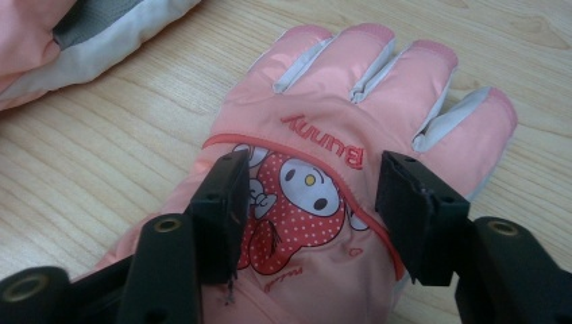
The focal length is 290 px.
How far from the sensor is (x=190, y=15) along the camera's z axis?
6.36 inches

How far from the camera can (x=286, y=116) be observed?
0.11 m

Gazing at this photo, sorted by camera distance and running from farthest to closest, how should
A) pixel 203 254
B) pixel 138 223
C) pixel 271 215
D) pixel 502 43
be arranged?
pixel 502 43
pixel 138 223
pixel 271 215
pixel 203 254

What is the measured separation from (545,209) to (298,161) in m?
0.13

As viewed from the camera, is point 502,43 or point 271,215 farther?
point 502,43

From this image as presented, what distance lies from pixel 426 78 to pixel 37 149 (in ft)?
0.56

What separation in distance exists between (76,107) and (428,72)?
159 millimetres

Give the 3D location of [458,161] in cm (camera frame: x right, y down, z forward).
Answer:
(6.2, -0.1, 10.5)

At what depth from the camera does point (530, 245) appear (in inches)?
2.38

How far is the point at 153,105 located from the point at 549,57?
231 millimetres

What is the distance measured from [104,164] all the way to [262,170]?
0.246 feet

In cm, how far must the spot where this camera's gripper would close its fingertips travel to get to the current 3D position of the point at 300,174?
1.3

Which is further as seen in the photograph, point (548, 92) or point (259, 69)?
point (548, 92)

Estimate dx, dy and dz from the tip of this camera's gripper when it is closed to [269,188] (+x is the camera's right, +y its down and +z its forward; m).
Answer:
(-0.014, 0.001, -0.012)

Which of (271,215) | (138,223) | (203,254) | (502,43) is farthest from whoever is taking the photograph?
(502,43)

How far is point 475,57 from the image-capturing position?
17.2 cm

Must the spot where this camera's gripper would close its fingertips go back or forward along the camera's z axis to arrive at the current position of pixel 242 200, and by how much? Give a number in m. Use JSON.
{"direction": "back", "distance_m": 0.025}

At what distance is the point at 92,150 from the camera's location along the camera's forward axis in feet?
0.42

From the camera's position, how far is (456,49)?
17.3 cm

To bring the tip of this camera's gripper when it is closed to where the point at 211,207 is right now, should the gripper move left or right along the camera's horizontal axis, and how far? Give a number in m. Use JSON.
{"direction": "left", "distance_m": 0.027}

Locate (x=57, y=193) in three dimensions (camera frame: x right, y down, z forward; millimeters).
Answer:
(-94, 13, 121)

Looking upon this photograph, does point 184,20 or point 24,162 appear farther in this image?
point 184,20

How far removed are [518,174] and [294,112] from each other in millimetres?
121

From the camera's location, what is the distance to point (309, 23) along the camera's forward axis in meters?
0.17

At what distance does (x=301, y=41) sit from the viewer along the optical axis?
0.458 ft

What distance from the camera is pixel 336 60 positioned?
127 mm

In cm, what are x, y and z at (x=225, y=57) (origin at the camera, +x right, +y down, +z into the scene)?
(-3.1, -5.5, 15.4)
